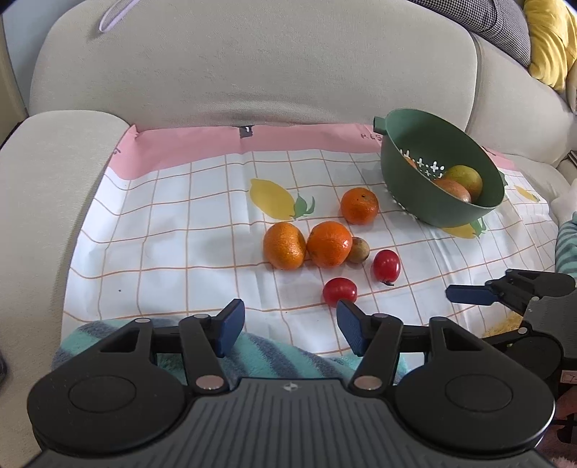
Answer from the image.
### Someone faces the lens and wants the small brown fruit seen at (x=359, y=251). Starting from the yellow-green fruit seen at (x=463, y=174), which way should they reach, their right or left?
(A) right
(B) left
A

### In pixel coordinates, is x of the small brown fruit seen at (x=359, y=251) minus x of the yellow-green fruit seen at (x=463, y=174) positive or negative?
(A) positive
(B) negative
B

